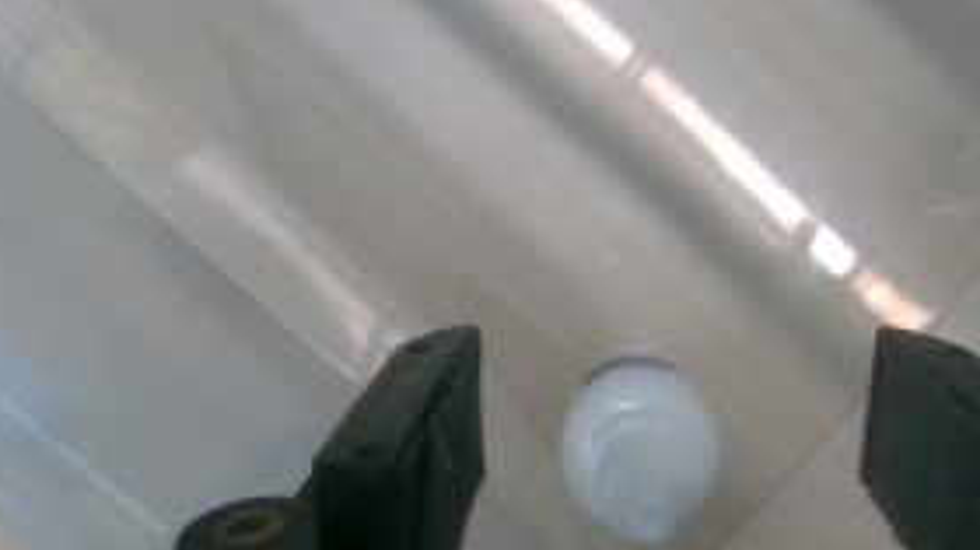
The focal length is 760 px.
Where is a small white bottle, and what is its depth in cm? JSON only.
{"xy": [638, 443], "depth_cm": 14.1}
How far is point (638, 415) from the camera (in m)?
0.143
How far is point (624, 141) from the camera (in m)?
0.193
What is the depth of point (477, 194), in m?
0.194
